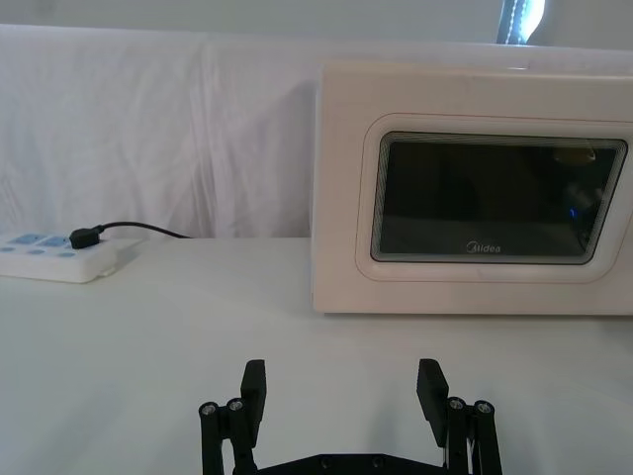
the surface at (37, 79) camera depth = 571 mm
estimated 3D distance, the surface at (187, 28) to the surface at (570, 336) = 787 mm
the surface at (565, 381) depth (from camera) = 339 mm
